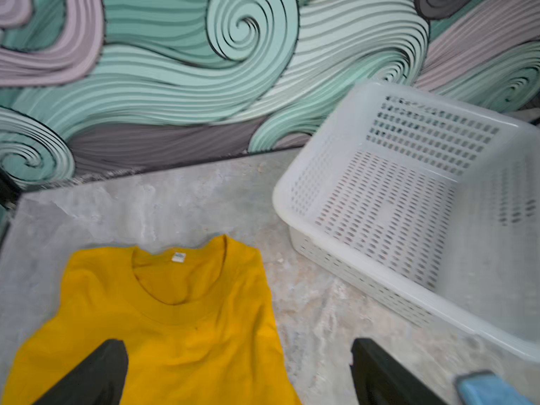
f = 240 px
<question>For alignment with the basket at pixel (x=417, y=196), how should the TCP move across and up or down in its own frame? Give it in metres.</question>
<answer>0.294 m right, 0.065 m down.</answer>
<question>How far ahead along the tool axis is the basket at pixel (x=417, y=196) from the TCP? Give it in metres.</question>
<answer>0.296 m.</answer>
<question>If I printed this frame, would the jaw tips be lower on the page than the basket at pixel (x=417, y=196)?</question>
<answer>Yes.</answer>
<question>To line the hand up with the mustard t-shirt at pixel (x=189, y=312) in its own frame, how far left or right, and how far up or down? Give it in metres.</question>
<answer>0.057 m left, 0.129 m down.</answer>
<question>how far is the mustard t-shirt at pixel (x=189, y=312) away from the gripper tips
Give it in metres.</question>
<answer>0.193 m.</answer>
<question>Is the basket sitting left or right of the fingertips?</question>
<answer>Right.</answer>
